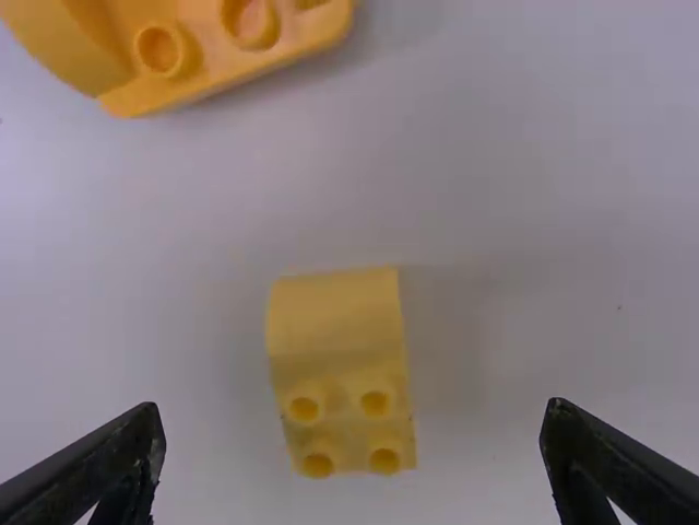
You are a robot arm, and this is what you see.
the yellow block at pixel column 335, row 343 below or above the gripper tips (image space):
above
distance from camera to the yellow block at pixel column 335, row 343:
10 centimeters
